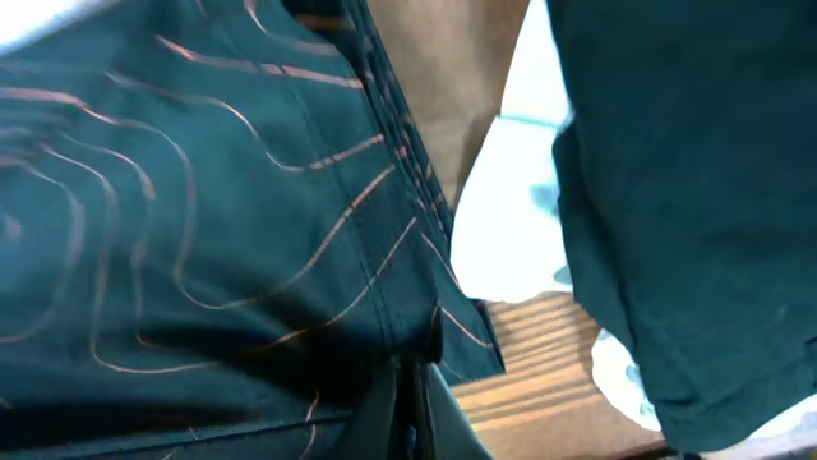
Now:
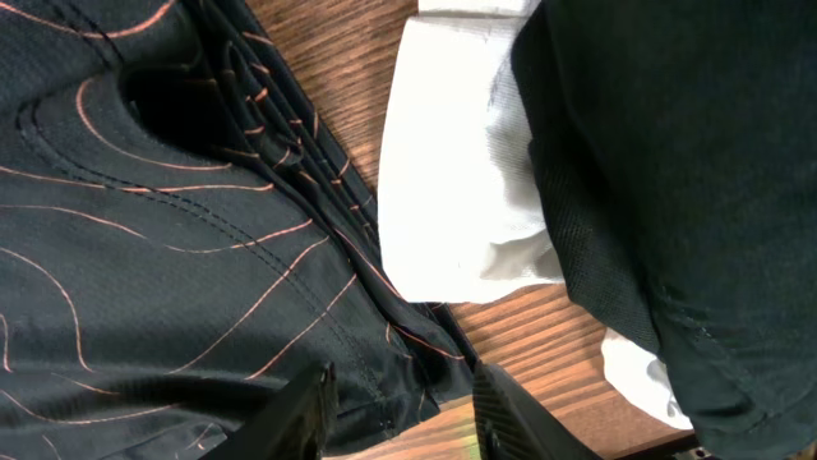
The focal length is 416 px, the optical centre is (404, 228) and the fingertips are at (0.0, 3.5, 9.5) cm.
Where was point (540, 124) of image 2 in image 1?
[566, 187]
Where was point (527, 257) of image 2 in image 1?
[549, 272]
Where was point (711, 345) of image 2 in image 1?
[666, 340]
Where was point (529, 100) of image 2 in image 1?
[561, 173]
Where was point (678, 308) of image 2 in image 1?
[644, 310]
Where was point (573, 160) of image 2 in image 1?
[585, 209]
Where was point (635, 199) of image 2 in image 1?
[618, 234]
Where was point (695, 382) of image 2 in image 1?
[657, 374]
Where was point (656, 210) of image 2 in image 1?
[630, 240]
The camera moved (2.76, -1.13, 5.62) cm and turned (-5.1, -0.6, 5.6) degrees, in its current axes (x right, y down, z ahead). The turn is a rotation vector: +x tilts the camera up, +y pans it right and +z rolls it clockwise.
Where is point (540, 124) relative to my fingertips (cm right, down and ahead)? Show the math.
Same point in image 1: (566, 187)
Lens distortion: small
Without the rotation = (566, 187) rotated by (5.1, 0.6, -5.6) degrees = (567, 133)
Parallax in x = 567 − 540 = 27 px
Pixels from centre = 567 − 404 = 163 px
Depth = (focal length × move right − pixels from centre × move ahead) / parallax = (416 × 2.76 − 163 × 5.62) / 27 = (1148.16 − 916.06) / 27 = 232.1 / 27 = 8.6 cm
Right of the camera = (x − centre x) × depth / focal length = (540 − 404) × 8.6 / 416 = 2.8 cm
Down from the camera = (y − centre y) × depth / focal length = (124 − 228) × 8.6 / 416 = -2.1 cm
Offset = (right, down, depth) − fingertips = (2.8, -2.1, 8.6) − (0.0, 3.5, 9.5) = (2.8, -5.6, -0.9) cm
Between the fingers? no
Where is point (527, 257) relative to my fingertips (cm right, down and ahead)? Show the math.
Same point in image 1: (549, 272)
Lens distortion: small
Without the rotation = (549, 272) rotated by (5.1, 0.6, -5.6) degrees = (555, 220)
Parallax in y = 220 − 257 = -37 px
Pixels from centre = 220 − 228 = -8 px
Depth = (focal length × move down − pixels from centre × move ahead) / parallax = (416 × (-1.13) − (-8) × 5.62) / (-37) = (-470.08 − (-44.96)) / (-37) = -425.12 / (-37) = 11.5 cm
Right of the camera = (x − centre x) × depth / focal length = (527 − 404) × 11.5 / 416 = 3.4 cm
Down from the camera = (y − centre y) × depth / focal length = (257 − 228) × 11.5 / 416 = 0.8 cm
Offset = (right, down, depth) − fingertips = (3.4, 0.8, 11.5) − (0.0, 3.5, 9.5) = (3.4, -2.7, 2.0) cm
Between the fingers? no
